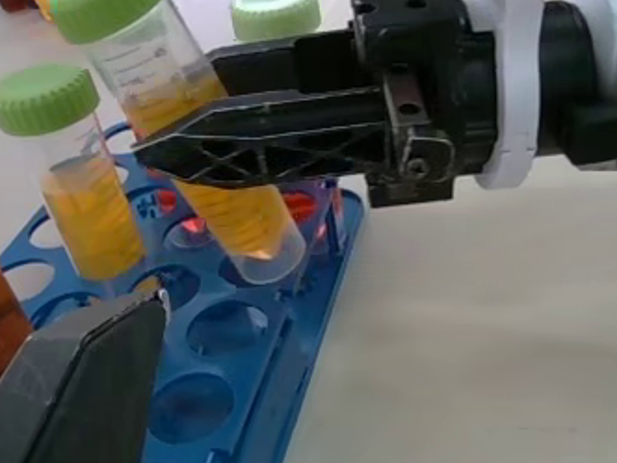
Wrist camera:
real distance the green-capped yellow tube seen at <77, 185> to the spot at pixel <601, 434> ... 21 cm.
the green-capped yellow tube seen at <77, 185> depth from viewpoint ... 26 cm.
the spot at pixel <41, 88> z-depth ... 25 cm.
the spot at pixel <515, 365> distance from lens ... 29 cm.
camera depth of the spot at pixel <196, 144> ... 22 cm.
